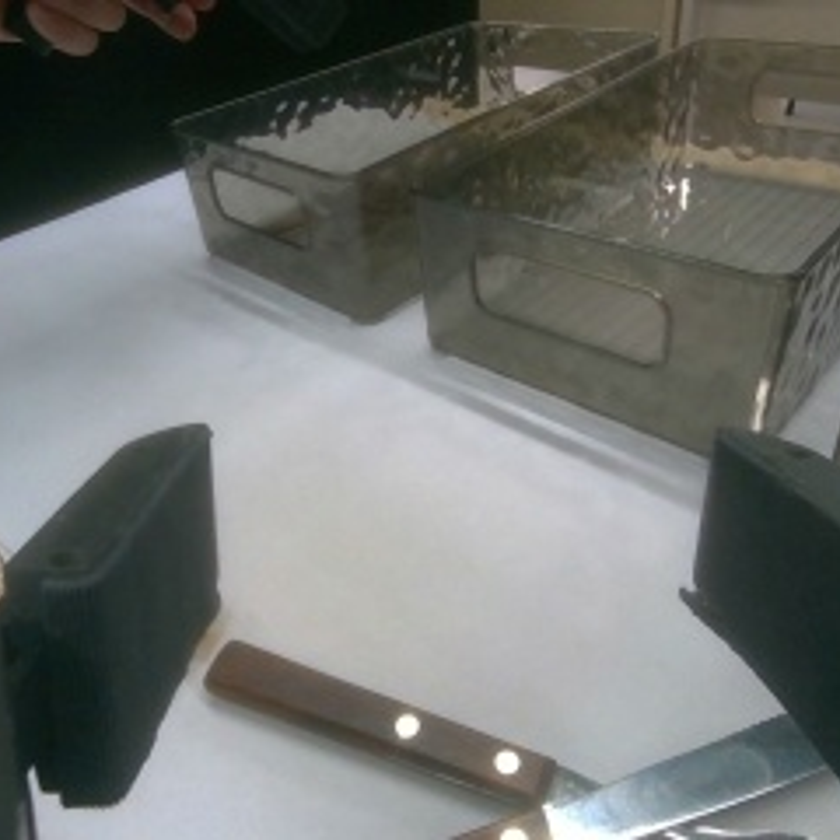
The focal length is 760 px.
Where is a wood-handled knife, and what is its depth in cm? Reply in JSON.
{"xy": [390, 719], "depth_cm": 19.9}
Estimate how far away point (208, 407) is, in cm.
33.7
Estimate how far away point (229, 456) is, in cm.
30.9
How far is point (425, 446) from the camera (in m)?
0.300
